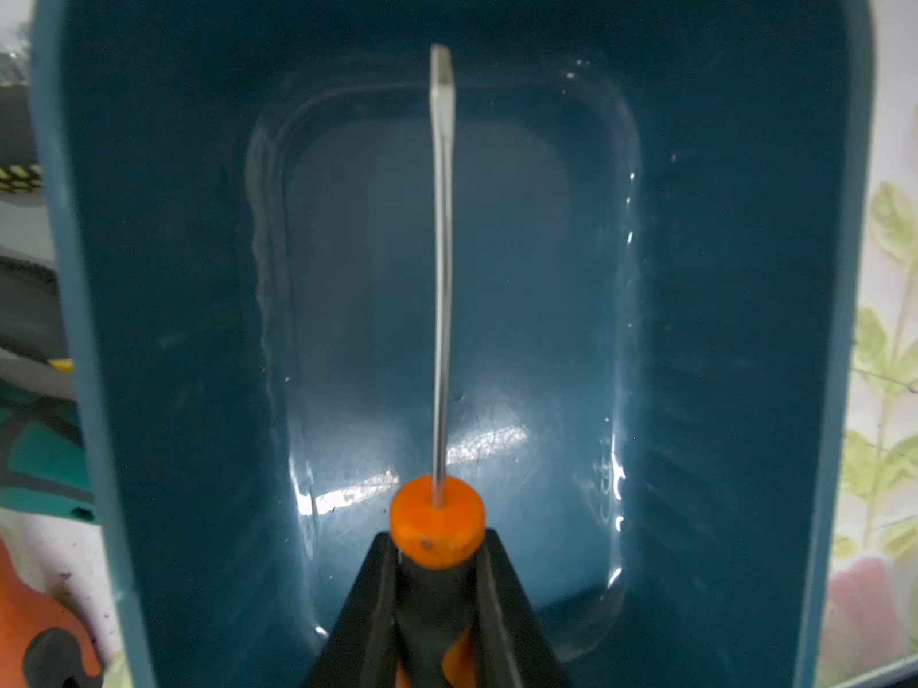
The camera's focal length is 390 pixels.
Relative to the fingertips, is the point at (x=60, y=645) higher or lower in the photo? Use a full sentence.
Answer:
The point at (x=60, y=645) is lower in the photo.
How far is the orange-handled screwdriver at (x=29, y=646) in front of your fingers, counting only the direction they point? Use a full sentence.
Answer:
Along where the gripper points, the separation between its tips and the orange-handled screwdriver at (x=29, y=646) is 0.013m.
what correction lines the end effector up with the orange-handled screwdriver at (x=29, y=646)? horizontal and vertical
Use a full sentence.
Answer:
For the TCP to aim directly at the orange-handled screwdriver at (x=29, y=646), the required in-plane correction is 0.143m to the left and 0.065m down.
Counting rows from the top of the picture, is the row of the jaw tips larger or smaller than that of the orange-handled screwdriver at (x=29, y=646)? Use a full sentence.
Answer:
The row number is smaller for the jaw tips.
